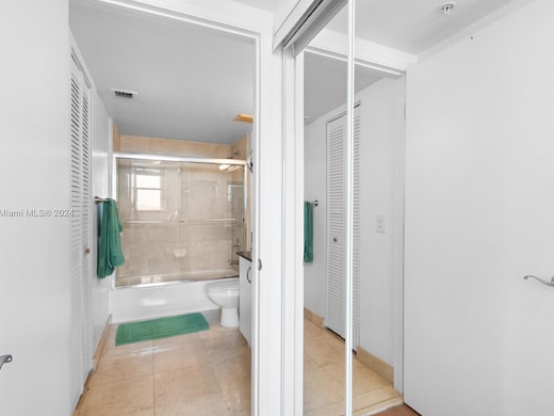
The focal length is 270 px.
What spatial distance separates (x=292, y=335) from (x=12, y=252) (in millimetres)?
1086

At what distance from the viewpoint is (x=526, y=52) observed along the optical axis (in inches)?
29.4

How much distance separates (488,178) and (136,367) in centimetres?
249

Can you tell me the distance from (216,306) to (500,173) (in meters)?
3.20

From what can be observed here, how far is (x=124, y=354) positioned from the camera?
224 centimetres

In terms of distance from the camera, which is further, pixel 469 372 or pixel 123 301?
pixel 123 301

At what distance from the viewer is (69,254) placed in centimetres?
104

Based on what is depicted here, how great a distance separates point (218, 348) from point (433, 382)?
182 centimetres

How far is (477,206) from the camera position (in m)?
0.93

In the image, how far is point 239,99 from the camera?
8.01 ft

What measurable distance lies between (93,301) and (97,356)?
0.46 metres

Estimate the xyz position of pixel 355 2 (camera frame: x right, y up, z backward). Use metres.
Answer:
(0.26, 0.69, -0.93)

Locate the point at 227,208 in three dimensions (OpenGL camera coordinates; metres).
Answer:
(-0.70, -0.01, -3.88)

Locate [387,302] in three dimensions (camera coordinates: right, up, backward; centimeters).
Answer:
(41, -35, -99)

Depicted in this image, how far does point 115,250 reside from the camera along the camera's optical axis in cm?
241

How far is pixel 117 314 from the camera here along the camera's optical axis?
295 centimetres

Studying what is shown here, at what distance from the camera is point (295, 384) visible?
128cm

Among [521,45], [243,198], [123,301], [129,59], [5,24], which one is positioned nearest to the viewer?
[5,24]

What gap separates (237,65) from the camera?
1898 mm

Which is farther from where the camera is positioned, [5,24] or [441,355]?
[441,355]

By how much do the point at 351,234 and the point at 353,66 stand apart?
1.75ft

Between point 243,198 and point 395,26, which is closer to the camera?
point 395,26

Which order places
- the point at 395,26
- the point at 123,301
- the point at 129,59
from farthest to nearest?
the point at 123,301, the point at 129,59, the point at 395,26
